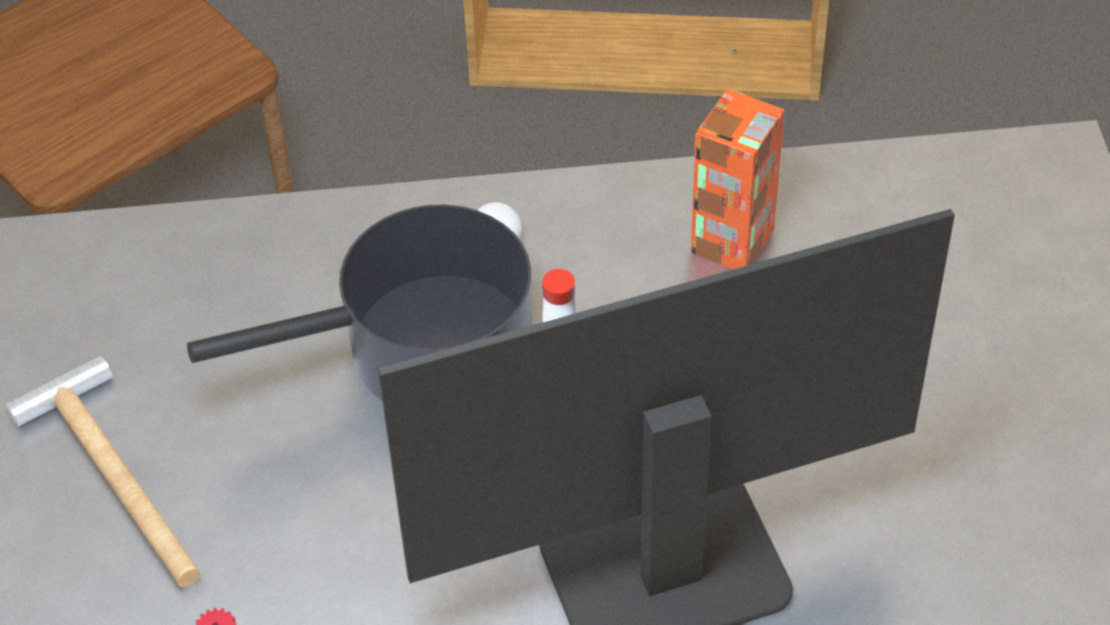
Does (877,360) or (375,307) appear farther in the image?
(375,307)

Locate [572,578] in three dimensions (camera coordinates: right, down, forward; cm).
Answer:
(1.7, 26.2, 207.0)

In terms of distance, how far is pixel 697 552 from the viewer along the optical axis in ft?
6.637

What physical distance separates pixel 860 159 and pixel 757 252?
194 mm

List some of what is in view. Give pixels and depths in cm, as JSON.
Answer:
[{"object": "hammer", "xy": [106, 458], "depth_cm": 215.6}, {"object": "box", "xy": [736, 179], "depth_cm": 222.1}]

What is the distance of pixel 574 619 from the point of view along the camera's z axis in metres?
2.041

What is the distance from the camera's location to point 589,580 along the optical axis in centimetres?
206.9

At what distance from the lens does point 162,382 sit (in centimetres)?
224.9

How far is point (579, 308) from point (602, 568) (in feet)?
1.122

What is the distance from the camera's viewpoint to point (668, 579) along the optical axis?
204.3cm

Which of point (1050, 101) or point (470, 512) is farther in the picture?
point (1050, 101)

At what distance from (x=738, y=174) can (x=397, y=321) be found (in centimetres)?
40.4

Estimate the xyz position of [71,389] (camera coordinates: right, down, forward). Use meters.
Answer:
(-0.510, 0.082, 2.220)

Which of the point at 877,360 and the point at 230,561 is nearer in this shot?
the point at 877,360

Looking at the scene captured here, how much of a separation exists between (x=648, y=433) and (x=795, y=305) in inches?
6.83

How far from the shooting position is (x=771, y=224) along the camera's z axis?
7.705 feet

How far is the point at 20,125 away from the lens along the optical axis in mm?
3167

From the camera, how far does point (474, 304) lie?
230.3 centimetres
